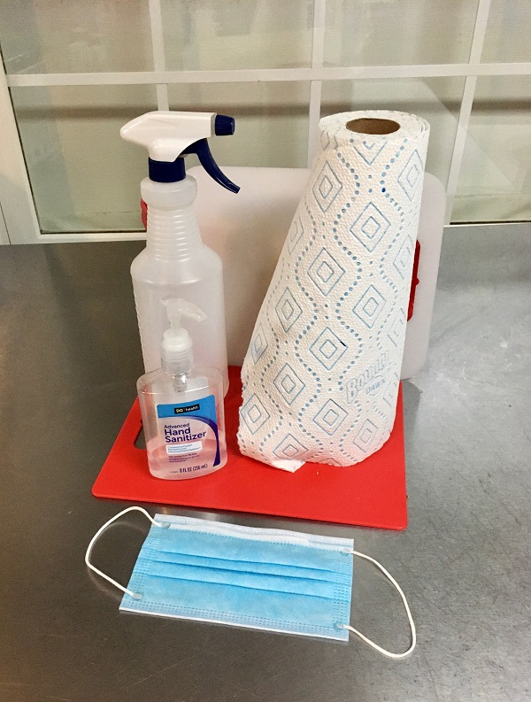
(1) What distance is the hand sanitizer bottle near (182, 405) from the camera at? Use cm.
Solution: About 75.1 cm.
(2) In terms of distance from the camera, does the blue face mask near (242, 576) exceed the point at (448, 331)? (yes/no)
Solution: No.
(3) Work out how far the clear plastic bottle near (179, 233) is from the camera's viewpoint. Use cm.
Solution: About 77.9 cm.
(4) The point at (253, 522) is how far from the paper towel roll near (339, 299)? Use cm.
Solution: About 20.6 cm.
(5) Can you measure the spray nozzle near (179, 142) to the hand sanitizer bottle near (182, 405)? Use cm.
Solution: About 22.1 cm.
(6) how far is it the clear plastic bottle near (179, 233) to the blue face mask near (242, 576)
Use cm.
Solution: About 29.9 cm.
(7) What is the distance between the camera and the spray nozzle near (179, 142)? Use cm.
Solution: About 73.4 cm.
